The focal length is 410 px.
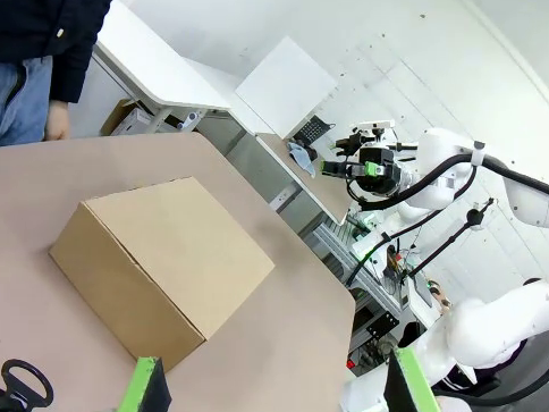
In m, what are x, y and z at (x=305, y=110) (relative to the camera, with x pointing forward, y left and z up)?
(2.200, -0.173, 0.519)

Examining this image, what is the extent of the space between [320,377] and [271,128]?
1762 millimetres

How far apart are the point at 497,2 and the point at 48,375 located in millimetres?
3528

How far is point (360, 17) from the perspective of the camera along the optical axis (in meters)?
3.102

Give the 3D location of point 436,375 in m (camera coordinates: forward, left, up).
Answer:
(0.783, -0.352, -0.354)

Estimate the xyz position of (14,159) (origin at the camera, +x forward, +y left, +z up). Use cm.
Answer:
(44.4, 32.6, 6.4)

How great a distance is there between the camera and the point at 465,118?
3009 mm

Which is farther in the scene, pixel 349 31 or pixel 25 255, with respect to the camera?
pixel 349 31

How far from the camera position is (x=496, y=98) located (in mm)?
2908

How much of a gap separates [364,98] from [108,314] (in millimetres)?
3147

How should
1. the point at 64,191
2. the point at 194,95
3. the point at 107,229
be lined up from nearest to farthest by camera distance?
the point at 107,229 < the point at 64,191 < the point at 194,95

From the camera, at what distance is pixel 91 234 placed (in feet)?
1.219

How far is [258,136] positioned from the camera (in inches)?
74.53

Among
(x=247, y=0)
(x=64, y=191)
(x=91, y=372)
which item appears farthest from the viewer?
(x=247, y=0)

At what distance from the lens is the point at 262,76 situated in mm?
2182

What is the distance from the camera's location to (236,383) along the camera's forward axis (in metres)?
0.472

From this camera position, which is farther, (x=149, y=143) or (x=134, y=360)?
(x=149, y=143)

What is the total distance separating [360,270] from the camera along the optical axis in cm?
179.7

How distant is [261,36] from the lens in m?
3.108

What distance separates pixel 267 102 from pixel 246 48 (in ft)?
3.549

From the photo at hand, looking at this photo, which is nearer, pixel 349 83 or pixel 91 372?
pixel 91 372

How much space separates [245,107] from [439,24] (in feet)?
6.369

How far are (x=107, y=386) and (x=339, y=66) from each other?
325.9 centimetres
